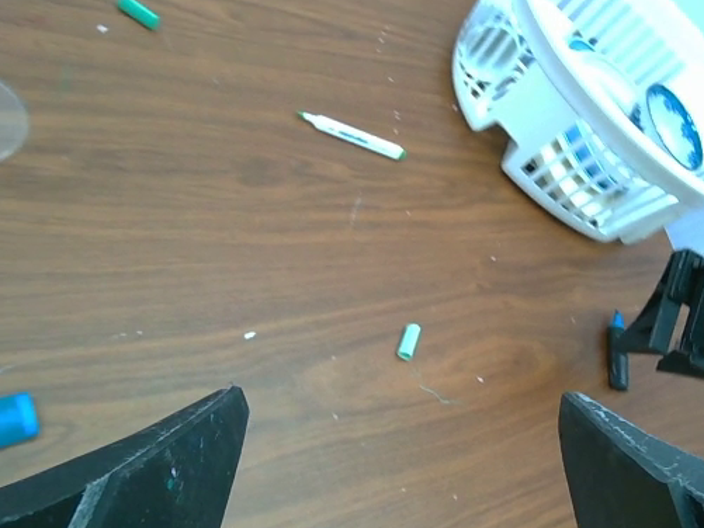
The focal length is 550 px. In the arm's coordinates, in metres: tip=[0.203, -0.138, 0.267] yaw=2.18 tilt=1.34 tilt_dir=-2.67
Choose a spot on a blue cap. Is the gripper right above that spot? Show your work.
Blue cap: pixel (4, 421)
Where the gripper would land: (201, 508)
Gap right in the picture ≈ -0.113 m
Gap up in the picture ≈ 0.035 m
Picture right, in the arm's axes = (cos(yaw), sin(yaw)) = (cos(2.18), sin(2.18)) = (-0.572, 0.820)
Picture up, in the arm's axes = (-sin(yaw), cos(yaw)) = (-0.820, -0.572)
Move = gap right * picture right + gap up * picture up = -0.113 * (-0.572, 0.820) + 0.035 * (-0.820, -0.572) = (0.036, -0.113) m
New position = tip + move = (0.203, -0.138) + (0.036, -0.113) = (0.239, -0.251) m
Length of the move = sqrt(0.036^2 + (-0.113)^2) = 0.119 m
Lined up (within 0.02 m)? 0.119 >= 0.02, so no
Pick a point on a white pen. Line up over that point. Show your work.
White pen: pixel (335, 128)
Where the gripper would land: (201, 508)
Gap right in the picture ≈ 0.057 m
Gap up in the picture ≈ 0.346 m
Picture right, in the arm's axes = (cos(yaw), sin(yaw)) = (cos(2.18), sin(2.18)) = (-0.572, 0.820)
Picture up, in the arm's axes = (-sin(yaw), cos(yaw)) = (-0.820, -0.572)
Move = gap right * picture right + gap up * picture up = 0.057 * (-0.572, 0.820) + 0.346 * (-0.820, -0.572) = (-0.316, -0.151) m
New position = tip + move = (0.203, -0.138) + (-0.316, -0.151) = (-0.113, -0.289) m
Length of the move = sqrt((-0.316)^2 + (-0.151)^2) = 0.350 m
Already lined up (within 0.02 m)? 0.350 >= 0.02, so no
